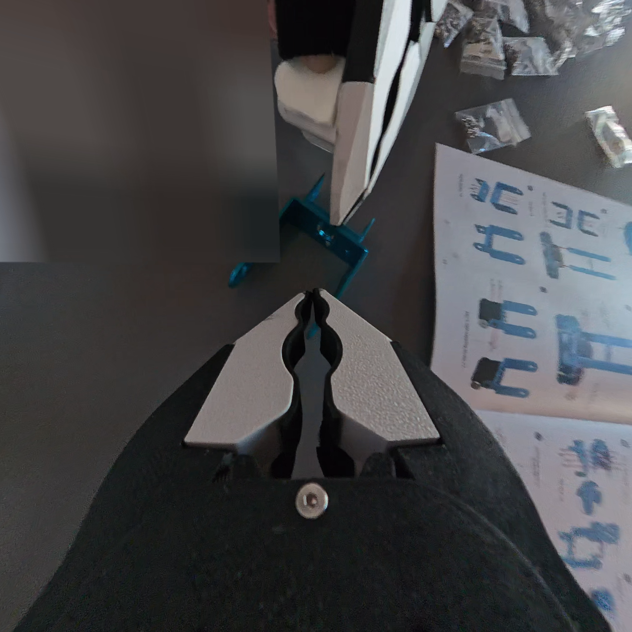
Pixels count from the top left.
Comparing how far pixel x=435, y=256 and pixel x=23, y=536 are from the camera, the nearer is pixel x=23, y=536.
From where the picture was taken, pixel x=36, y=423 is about 133 mm away.
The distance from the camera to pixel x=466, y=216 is 211 mm.
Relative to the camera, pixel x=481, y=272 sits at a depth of 200 mm.
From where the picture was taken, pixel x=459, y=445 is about 63 mm away.
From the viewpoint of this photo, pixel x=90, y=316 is 145 mm away.
